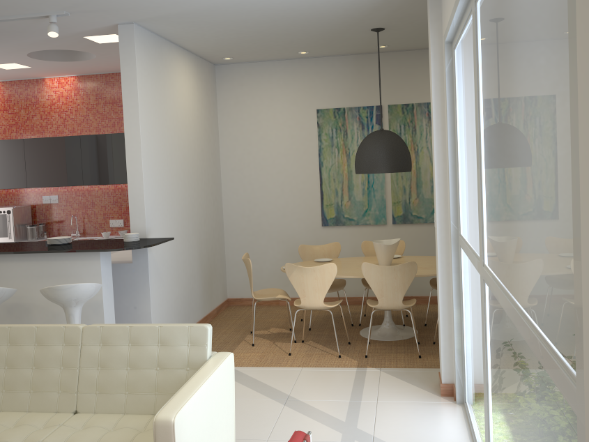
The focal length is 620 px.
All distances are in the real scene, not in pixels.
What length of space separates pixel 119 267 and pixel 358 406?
2611 millimetres

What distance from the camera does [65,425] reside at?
11.3 feet

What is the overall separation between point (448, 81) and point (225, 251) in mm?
4566

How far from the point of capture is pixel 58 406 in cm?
364

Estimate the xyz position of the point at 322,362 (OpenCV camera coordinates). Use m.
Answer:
(0.26, 1.31, 5.74)

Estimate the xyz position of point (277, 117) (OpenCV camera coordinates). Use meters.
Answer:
(-0.23, -1.34, 7.95)

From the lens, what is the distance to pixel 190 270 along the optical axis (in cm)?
691

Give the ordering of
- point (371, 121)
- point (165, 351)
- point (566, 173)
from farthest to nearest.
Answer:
point (371, 121), point (165, 351), point (566, 173)

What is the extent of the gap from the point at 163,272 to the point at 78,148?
9.43 ft

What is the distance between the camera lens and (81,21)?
18.0 feet

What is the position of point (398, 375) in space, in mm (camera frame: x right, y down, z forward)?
(883, 1311, 5285)

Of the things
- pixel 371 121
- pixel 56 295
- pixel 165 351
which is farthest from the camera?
pixel 371 121

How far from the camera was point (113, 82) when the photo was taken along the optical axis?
8287mm

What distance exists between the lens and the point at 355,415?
4493 mm

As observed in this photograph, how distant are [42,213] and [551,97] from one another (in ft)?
26.9

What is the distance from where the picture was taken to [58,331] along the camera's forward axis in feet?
12.3

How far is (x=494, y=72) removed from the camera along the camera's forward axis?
2570 millimetres

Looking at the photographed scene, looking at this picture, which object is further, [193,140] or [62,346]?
[193,140]

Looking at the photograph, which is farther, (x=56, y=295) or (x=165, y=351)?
(x=56, y=295)

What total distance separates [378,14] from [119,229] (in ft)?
15.4

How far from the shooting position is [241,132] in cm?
805

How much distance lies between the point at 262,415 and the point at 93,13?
358 cm

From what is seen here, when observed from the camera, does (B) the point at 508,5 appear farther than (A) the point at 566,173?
Yes
